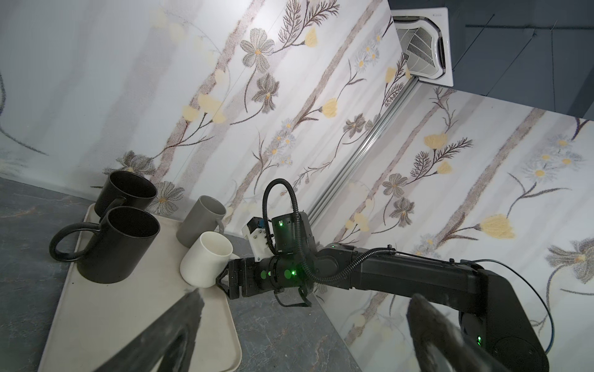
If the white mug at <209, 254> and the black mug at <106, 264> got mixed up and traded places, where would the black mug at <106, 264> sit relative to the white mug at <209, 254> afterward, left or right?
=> Right.
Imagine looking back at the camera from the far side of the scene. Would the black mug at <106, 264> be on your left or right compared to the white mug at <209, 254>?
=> Right.
